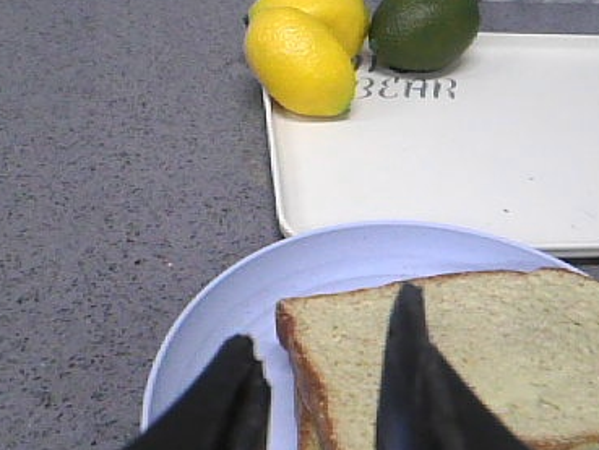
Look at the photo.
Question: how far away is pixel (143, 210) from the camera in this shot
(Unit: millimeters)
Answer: ~438 mm

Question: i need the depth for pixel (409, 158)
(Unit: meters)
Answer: ~0.491 m

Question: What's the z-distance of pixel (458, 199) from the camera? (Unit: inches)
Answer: ~18.1 in

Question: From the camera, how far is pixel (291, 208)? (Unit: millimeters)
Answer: ~440 mm

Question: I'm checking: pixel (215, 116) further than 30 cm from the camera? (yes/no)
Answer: yes

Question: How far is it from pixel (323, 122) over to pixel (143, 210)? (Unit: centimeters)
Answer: ~14.1 cm

